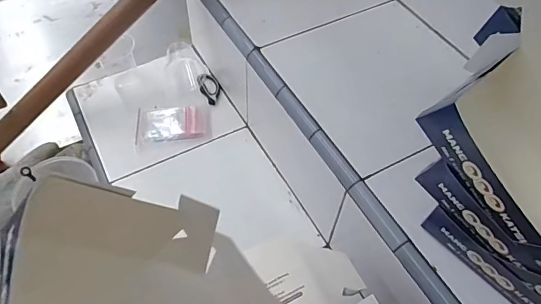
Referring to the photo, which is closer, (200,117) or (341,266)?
(341,266)

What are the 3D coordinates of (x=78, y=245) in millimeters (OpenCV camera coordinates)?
(-138, 67, 304)

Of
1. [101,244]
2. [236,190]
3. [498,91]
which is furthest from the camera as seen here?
[236,190]

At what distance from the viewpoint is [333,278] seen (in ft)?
1.775

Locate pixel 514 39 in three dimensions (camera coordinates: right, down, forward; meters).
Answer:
(0.243, -0.111, 0.439)

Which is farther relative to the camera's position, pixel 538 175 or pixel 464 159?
pixel 538 175

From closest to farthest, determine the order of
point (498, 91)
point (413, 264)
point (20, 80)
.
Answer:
point (498, 91) → point (413, 264) → point (20, 80)

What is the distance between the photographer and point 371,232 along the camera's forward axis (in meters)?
0.572

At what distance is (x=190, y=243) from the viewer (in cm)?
35.6

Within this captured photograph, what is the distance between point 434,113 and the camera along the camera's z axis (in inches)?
16.52

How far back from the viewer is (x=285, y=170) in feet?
2.601

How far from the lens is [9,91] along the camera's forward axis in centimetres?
120.7

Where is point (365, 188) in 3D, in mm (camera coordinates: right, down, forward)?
(126, 49, 578)

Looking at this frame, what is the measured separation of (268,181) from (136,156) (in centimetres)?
26.7

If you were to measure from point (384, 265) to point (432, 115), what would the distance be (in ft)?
0.786

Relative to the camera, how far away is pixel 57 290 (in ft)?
0.955

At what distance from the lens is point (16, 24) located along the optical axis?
1365 millimetres

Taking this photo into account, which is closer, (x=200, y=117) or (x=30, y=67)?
(x=200, y=117)

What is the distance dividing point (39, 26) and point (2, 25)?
0.374 ft

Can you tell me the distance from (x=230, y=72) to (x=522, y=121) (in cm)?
62.4

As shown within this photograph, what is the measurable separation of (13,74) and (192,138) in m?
0.706

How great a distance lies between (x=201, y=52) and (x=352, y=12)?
1.215 feet

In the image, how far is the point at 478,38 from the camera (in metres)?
0.540
